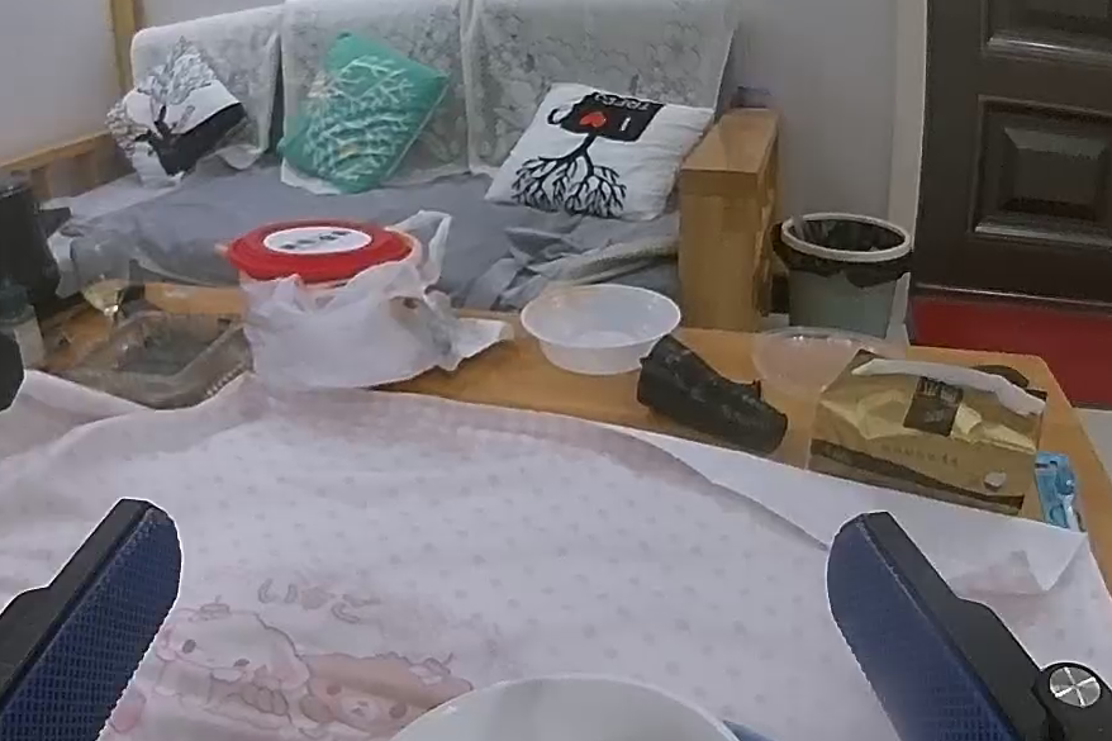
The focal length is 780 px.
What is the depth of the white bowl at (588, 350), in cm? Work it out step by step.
True size ≈ 13.5 cm
Edges: (524, 329), (673, 329)
Apparent size = 673 - 524 = 149 px
Depth = focal length * true size / apparent size = 780 * 13.5 / 149 = 70.7 cm
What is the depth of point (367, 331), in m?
0.601
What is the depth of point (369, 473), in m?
0.531
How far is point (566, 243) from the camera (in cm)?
135.8
